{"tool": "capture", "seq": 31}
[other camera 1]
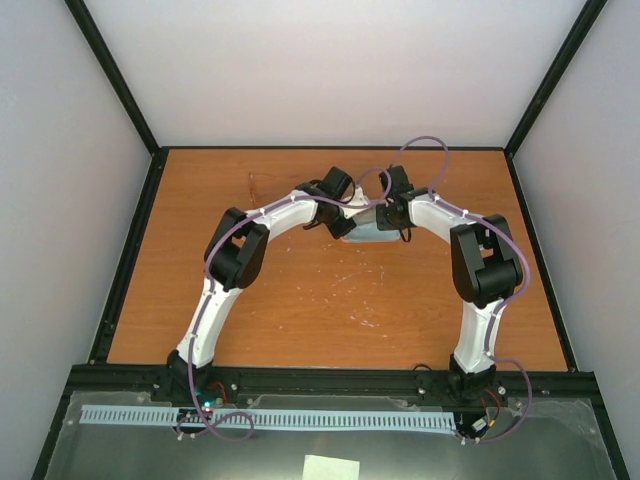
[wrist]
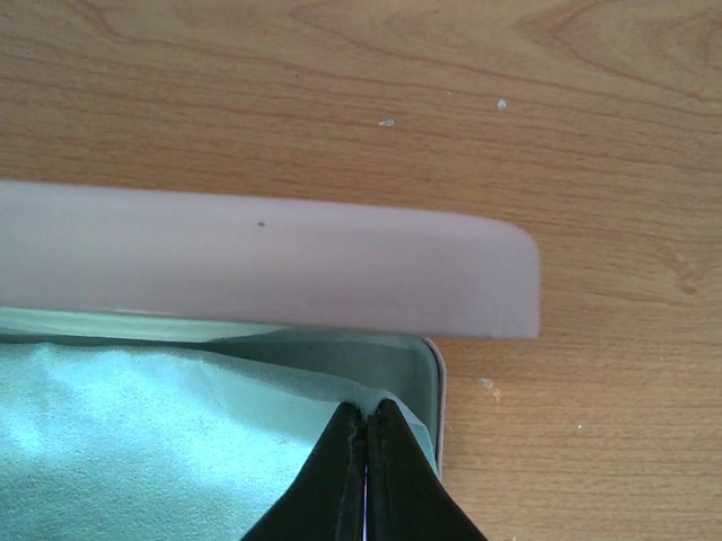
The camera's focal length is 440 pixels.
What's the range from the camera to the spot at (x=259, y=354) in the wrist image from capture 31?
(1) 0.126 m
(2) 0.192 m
1
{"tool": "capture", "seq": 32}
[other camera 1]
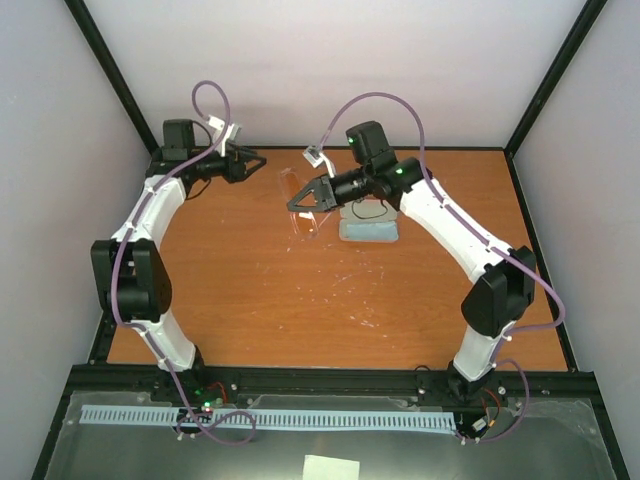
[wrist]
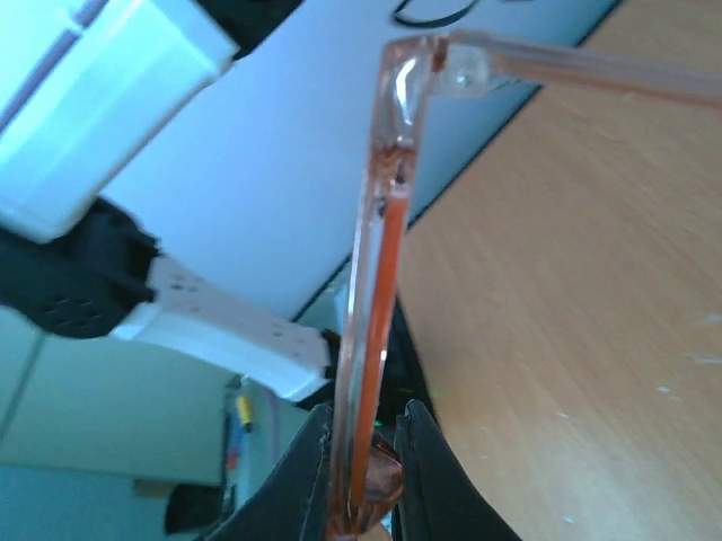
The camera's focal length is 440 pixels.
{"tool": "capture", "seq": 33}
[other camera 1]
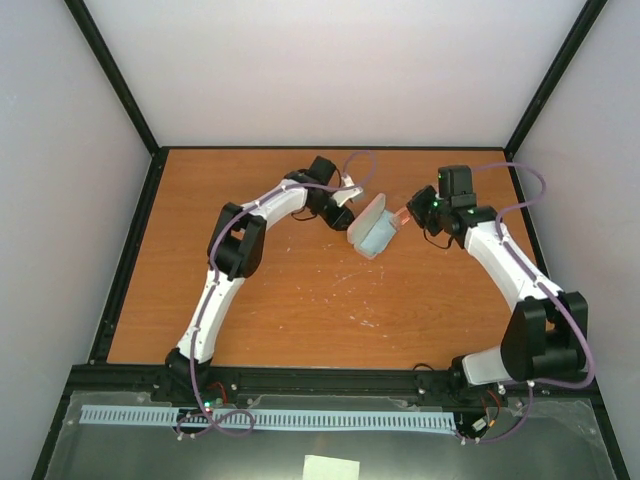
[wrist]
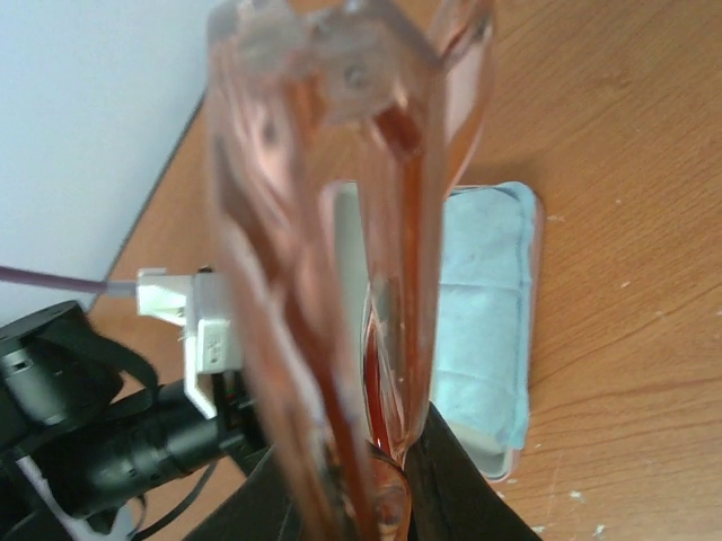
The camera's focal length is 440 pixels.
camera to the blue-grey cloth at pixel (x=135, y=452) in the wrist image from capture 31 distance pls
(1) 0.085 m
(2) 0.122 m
2
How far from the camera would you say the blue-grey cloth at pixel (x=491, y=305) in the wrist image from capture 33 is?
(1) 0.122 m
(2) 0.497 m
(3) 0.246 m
3
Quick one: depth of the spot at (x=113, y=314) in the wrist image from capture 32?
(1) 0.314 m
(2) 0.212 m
1
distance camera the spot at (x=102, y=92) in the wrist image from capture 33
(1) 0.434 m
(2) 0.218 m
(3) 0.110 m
1
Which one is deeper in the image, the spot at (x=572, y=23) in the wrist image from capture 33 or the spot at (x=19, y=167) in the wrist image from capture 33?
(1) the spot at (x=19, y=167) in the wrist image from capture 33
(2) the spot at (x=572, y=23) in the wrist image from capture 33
1
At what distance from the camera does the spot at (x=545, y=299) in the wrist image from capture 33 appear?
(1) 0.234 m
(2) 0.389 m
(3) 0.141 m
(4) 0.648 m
1
